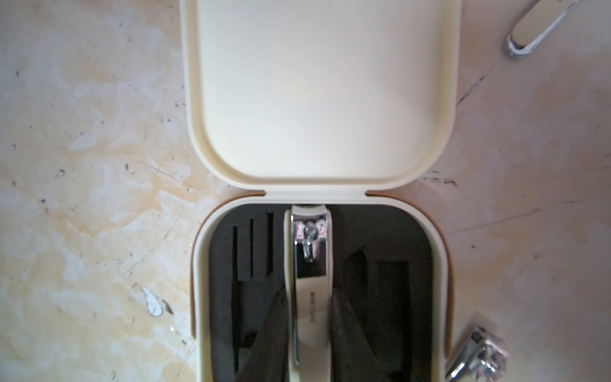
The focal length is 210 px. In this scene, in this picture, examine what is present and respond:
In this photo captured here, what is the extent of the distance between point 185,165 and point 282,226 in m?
0.058

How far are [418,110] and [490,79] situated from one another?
37mm

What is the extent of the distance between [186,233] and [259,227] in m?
0.043

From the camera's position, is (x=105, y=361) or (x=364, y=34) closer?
(x=364, y=34)

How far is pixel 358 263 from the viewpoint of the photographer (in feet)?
0.329

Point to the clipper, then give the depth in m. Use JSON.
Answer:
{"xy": [310, 265], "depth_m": 0.087}

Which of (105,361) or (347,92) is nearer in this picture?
(347,92)

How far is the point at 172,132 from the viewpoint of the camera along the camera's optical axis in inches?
4.31

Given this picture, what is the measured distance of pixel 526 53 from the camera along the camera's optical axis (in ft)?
0.326

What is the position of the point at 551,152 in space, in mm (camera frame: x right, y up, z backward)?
(115, 16, -100)

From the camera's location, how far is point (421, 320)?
0.338 ft

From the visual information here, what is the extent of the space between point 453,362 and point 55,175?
0.222 meters

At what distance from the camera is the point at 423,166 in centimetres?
10.0

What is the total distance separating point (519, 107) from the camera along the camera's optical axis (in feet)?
0.329

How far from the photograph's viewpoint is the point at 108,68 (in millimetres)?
111

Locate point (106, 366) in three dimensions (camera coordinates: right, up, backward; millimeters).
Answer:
(-108, -90, -116)

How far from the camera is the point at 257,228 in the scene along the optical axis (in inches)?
3.90

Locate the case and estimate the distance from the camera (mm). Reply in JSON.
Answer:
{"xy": [324, 98], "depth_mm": 93}
